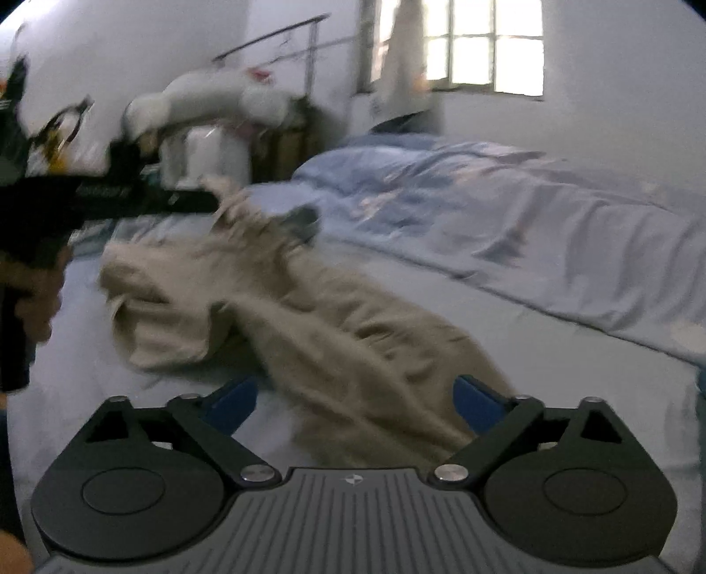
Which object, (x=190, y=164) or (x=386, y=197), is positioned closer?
(x=386, y=197)

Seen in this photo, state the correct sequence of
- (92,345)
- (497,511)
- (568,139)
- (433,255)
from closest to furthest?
(497,511) → (92,345) → (433,255) → (568,139)

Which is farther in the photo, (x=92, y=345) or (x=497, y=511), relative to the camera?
(x=92, y=345)

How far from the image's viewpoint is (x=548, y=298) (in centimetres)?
48.4

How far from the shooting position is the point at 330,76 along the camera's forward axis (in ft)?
4.84

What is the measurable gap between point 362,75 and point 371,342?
1611mm

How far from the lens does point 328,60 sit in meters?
1.44

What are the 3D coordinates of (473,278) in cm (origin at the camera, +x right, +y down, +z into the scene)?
(20.3, -3.5, 53.1)

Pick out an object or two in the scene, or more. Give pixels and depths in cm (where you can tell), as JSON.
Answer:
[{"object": "pale blue bed sheet", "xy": [552, 353], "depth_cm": 35.6}, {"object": "beige garment", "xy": [335, 318]}, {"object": "cluttered rack", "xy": [285, 152], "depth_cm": 145.6}]

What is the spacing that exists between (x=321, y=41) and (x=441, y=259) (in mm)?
1642

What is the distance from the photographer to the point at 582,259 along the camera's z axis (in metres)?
0.55

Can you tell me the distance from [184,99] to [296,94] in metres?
0.57

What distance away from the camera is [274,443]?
228 mm

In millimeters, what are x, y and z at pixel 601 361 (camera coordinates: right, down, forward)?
(326, 82, 339)

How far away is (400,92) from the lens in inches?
45.77

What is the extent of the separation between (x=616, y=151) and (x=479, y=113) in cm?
56.6

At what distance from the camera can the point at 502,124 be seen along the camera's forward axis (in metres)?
1.06

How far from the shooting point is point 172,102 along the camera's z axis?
1.08 meters
